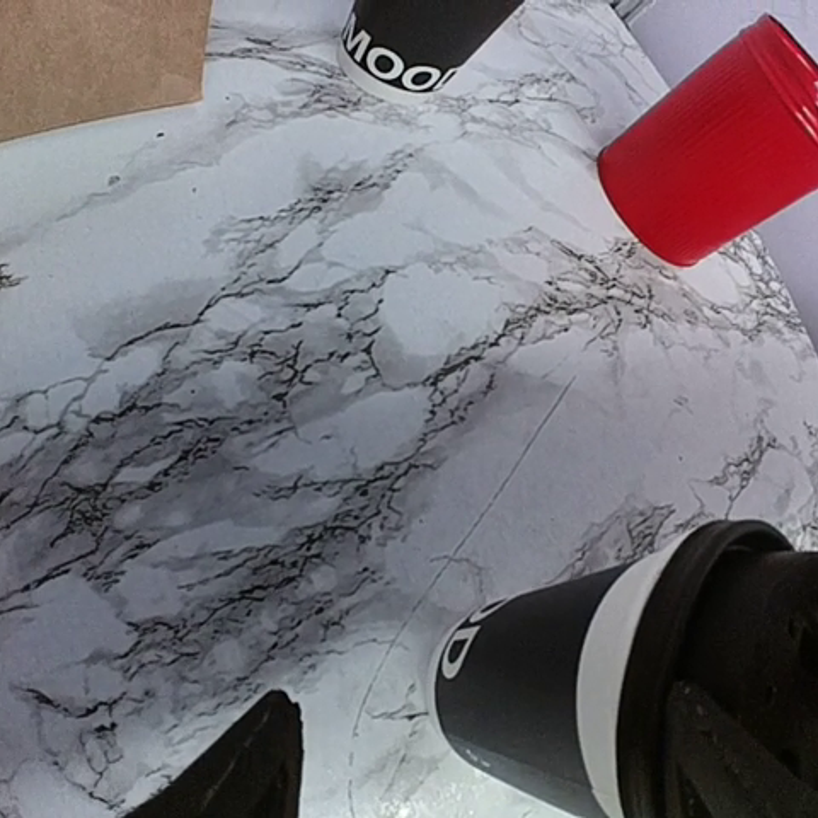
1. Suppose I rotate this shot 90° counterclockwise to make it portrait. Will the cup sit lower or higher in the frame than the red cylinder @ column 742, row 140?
lower
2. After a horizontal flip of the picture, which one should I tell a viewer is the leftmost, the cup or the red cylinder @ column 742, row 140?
the red cylinder
